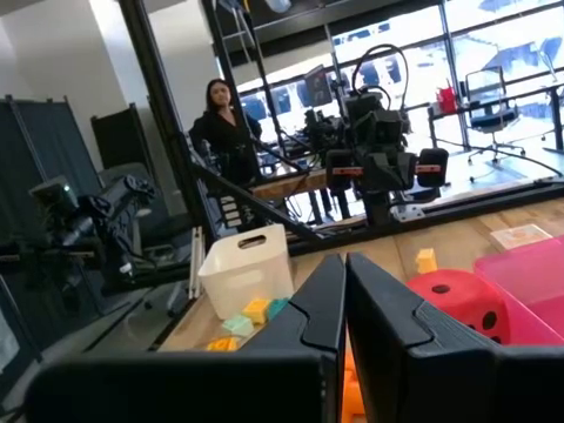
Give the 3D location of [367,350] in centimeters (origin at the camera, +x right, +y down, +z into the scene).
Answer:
(2.0, 3.2, 8.6)

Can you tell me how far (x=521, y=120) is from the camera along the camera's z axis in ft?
12.90

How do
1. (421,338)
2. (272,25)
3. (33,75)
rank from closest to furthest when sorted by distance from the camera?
(421,338), (33,75), (272,25)

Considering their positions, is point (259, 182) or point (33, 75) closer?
point (259, 182)

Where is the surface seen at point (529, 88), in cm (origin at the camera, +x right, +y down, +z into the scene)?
(266.0, -132.3, 386.4)

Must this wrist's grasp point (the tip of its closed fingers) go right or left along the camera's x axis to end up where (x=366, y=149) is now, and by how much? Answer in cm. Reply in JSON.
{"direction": "right", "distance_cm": 11.1}

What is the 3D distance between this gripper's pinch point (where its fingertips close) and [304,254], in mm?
689

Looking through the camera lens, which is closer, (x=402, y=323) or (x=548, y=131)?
(x=402, y=323)

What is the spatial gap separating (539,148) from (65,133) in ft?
15.12

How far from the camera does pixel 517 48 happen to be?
149.42 inches

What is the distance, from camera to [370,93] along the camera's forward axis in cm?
61.9

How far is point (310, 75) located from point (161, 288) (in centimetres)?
346.0

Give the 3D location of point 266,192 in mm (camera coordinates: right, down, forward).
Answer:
(-72, -93, 1850)

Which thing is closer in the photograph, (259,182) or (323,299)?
(323,299)

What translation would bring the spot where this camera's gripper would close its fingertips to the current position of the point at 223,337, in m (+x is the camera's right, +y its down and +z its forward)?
(-0.101, 0.159, 0.437)

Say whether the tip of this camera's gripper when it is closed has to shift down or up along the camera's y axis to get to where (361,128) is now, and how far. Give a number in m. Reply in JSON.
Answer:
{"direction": "up", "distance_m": 0.153}

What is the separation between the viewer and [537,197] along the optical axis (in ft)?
2.26

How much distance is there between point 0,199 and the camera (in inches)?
99.40

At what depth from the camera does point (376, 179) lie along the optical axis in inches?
21.68

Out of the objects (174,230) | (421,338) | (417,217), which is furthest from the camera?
(174,230)

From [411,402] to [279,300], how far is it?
53.8 cm

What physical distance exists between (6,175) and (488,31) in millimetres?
4445

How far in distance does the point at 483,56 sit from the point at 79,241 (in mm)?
4356

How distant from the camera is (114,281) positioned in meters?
0.89

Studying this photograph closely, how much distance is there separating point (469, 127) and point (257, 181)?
10.160 feet

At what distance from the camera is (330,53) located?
4.20 meters

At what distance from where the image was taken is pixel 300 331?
6.4 cm
